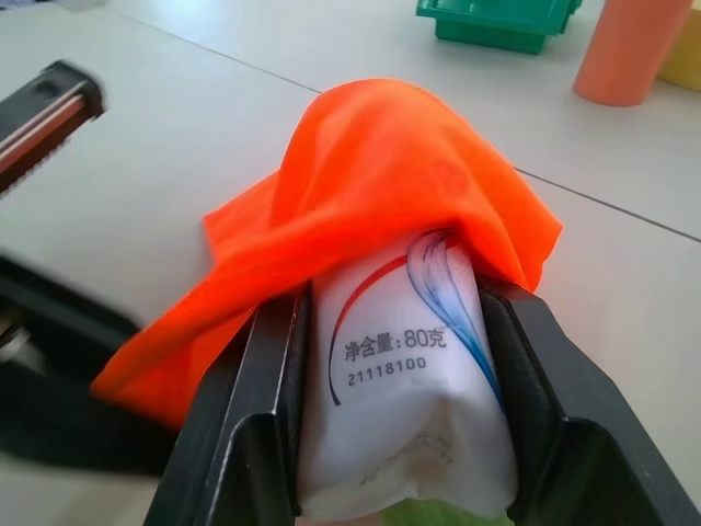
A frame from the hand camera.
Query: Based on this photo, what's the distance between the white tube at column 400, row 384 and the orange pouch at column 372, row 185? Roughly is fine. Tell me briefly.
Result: Straight line: 4 cm.
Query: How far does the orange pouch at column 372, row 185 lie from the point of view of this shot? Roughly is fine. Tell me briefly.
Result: About 8 cm.
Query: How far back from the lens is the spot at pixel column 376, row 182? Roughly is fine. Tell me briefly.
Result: About 8 cm from the camera.
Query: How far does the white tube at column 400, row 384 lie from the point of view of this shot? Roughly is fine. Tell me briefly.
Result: I'd estimate 6 cm.
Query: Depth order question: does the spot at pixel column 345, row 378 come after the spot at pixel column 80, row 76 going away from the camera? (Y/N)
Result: N.
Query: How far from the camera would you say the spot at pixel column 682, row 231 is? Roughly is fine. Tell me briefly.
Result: Depth: 21 cm.
